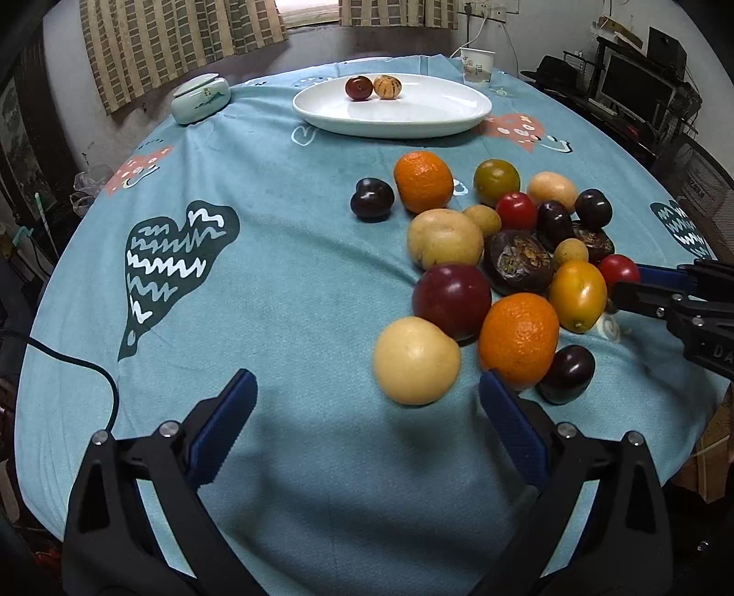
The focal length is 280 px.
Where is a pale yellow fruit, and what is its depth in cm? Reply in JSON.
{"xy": [415, 360], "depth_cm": 10.8}
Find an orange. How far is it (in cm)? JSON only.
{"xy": [519, 339], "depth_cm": 10.1}
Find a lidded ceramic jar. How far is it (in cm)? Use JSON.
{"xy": [201, 99], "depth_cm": 38.9}
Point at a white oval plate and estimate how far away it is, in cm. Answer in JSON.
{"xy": [395, 124], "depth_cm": 22.7}
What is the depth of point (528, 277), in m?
0.139
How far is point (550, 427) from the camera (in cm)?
6.6
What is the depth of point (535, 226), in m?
0.169
